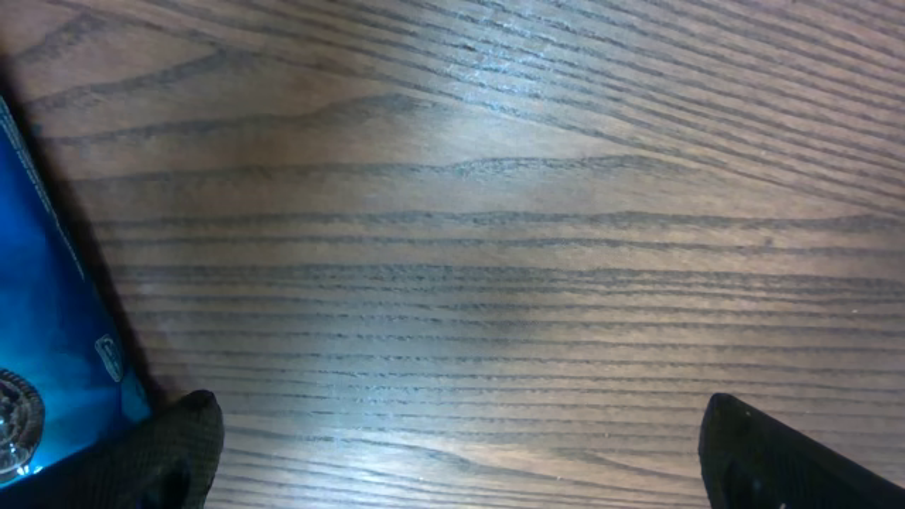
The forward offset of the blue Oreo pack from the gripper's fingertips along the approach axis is one inch.
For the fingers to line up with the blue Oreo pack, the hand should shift four inches to the left.
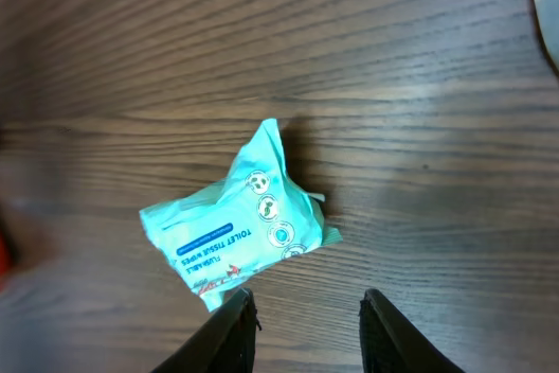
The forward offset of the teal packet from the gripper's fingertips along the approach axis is three inches.
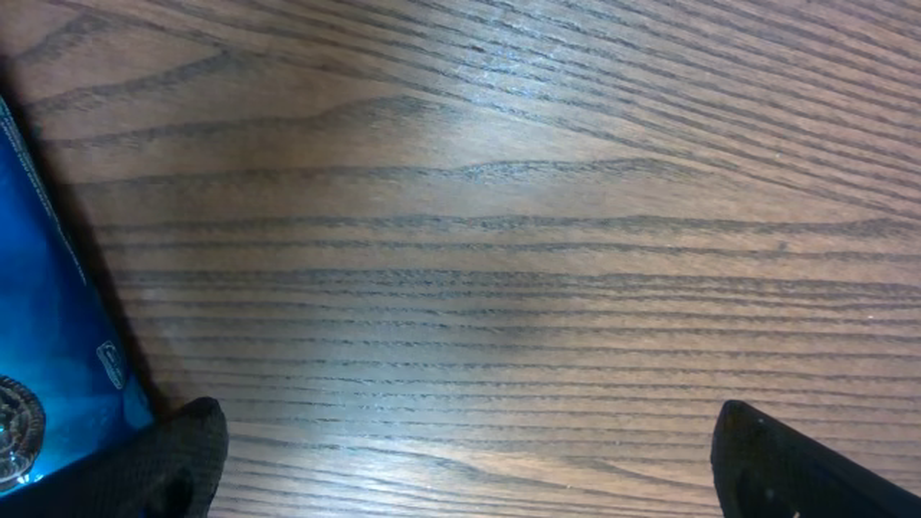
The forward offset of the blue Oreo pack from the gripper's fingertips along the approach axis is one inch.
